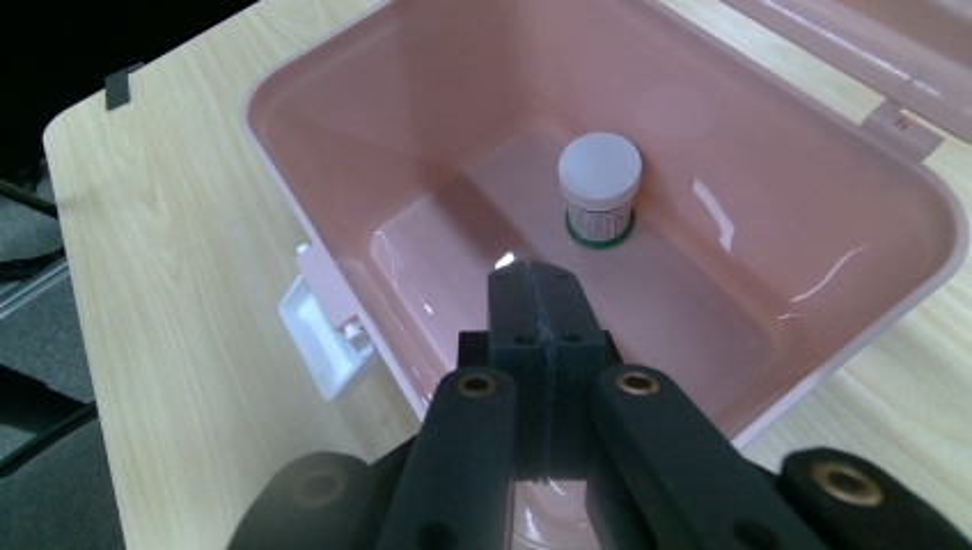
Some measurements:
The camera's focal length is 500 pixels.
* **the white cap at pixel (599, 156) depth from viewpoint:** 24.5 centimetres
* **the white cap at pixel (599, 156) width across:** 3.8 centimetres
